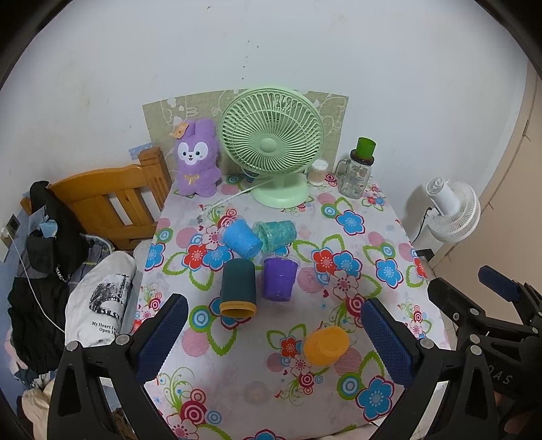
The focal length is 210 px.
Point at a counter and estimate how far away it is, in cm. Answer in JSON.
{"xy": [399, 237], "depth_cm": 52.0}
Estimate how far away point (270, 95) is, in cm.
31.2
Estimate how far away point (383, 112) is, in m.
0.516
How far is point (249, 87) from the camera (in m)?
0.451
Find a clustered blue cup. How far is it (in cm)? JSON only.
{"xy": [241, 237], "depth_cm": 43.3}
